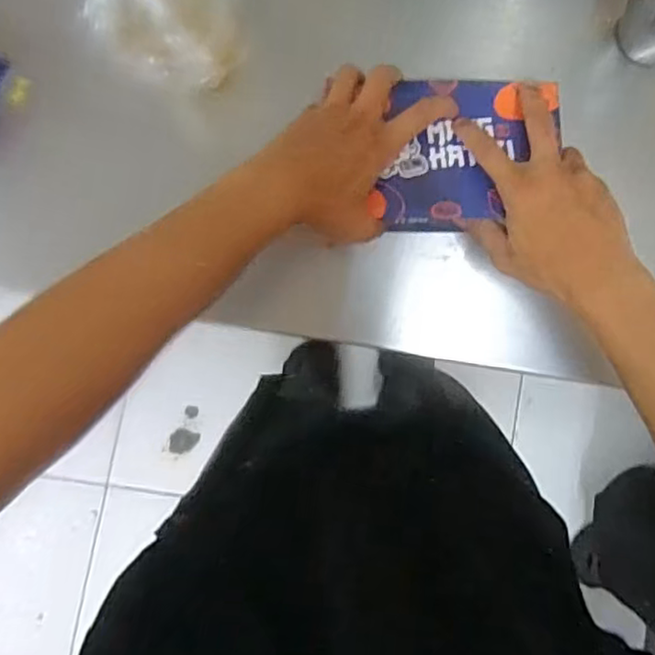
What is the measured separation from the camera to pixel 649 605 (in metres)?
1.162

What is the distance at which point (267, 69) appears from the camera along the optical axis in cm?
57.9

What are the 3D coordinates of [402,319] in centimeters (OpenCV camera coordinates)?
(8.2, -1.4, 66.8)

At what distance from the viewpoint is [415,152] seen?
17.36 inches

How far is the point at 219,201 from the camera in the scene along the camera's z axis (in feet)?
1.195

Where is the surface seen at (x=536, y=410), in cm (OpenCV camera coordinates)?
(45.1, 16.5, 135.6)

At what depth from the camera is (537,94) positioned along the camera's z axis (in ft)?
1.397

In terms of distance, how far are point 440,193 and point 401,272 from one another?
0.778 feet

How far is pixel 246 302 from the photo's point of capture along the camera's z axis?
0.651 meters

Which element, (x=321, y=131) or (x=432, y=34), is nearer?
(x=321, y=131)

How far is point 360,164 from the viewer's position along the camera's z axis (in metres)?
0.407

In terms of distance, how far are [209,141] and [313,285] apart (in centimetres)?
17.8

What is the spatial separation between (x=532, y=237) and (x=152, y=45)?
0.272m

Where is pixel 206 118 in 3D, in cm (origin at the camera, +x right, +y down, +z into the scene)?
(-10.8, -19.3, 57.0)

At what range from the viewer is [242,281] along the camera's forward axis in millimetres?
648

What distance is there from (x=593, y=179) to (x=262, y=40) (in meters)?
0.335

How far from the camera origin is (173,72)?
0.385 metres

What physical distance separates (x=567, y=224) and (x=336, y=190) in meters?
0.150

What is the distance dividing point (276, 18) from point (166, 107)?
0.422ft
